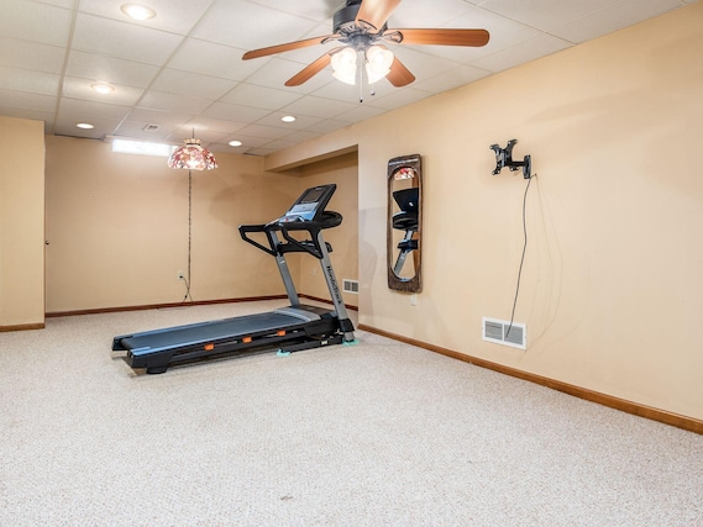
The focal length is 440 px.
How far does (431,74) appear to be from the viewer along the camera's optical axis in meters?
3.86

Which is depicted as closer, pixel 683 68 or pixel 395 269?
pixel 683 68

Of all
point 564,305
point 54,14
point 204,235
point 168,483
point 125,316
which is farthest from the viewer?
point 204,235

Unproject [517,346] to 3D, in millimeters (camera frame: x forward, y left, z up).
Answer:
(3803, -1401, -703)

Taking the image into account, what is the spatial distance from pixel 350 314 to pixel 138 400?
159 inches

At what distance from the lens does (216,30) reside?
2969mm

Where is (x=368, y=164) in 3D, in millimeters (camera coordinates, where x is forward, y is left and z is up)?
(5332, -203, 1191)

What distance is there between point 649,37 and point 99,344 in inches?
215

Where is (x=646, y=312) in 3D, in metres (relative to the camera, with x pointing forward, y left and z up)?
(3.00, -1.95, -0.33)

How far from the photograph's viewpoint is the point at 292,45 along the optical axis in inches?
98.4

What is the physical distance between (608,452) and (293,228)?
3383mm

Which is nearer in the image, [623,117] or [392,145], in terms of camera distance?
[623,117]

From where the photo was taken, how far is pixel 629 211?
307 cm

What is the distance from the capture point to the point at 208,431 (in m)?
2.61

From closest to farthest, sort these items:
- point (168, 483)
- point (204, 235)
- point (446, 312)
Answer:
point (168, 483)
point (446, 312)
point (204, 235)

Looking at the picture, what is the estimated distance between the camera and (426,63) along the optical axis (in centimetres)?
361

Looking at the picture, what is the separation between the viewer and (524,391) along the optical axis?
11.2 ft

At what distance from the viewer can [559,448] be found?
249 cm

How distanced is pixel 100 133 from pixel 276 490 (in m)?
5.85

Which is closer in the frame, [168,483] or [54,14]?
[168,483]

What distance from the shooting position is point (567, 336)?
3449 mm

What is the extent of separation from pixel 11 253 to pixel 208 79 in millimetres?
3475

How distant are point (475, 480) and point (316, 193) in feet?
11.5
